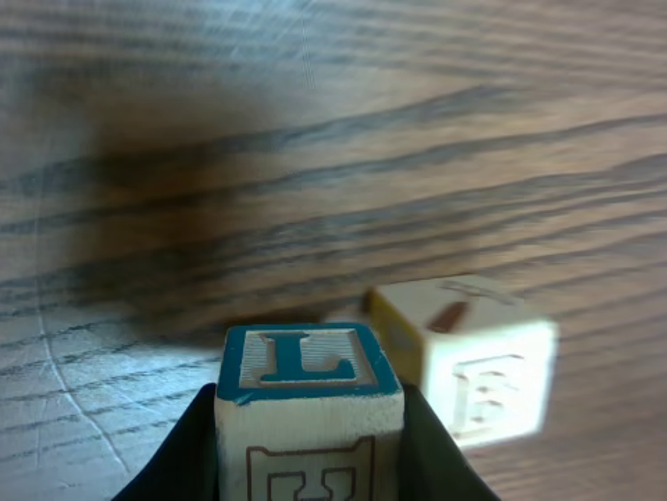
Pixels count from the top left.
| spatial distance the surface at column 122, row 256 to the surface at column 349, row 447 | 61 millimeters |
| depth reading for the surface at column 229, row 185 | 98 millimeters |
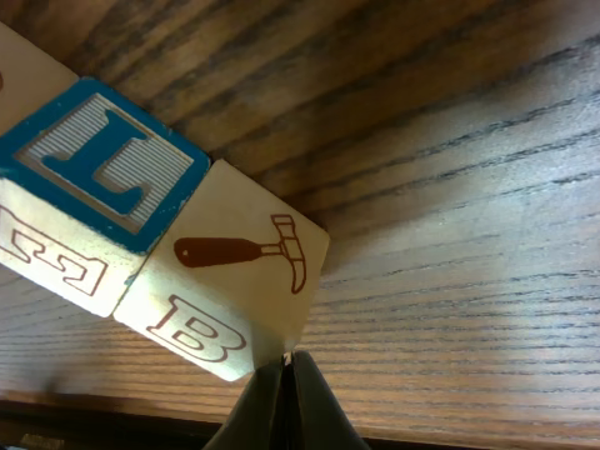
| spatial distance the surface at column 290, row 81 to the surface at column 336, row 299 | 61 millimeters |
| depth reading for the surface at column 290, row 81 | 72 millimeters |
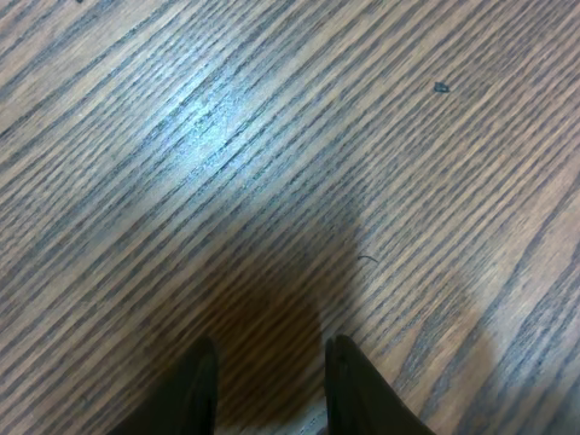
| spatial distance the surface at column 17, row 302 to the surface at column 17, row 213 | 23 millimeters |
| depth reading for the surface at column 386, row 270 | 110 millimeters |
